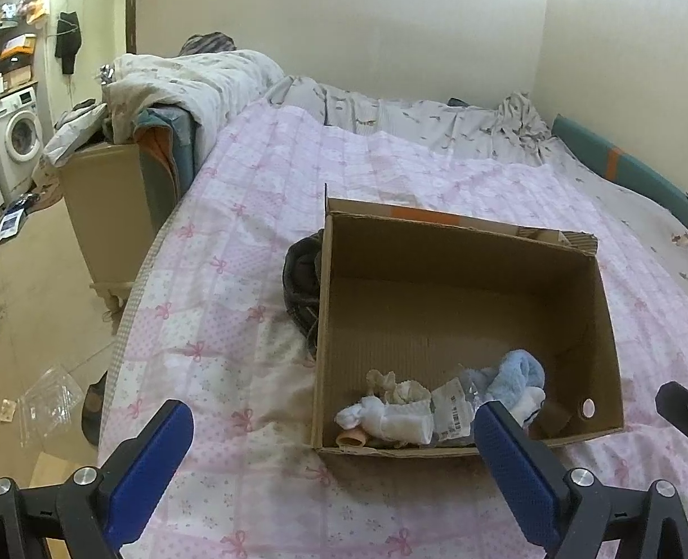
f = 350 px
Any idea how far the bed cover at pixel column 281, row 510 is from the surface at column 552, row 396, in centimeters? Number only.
30.7

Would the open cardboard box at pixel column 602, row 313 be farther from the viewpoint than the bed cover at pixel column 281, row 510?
yes

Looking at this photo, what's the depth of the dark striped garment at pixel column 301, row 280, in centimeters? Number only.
39.0

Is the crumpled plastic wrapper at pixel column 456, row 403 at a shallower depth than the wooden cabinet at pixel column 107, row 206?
yes

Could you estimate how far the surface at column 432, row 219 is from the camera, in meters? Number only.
0.464

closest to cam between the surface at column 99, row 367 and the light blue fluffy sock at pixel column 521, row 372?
light blue fluffy sock at pixel column 521, row 372

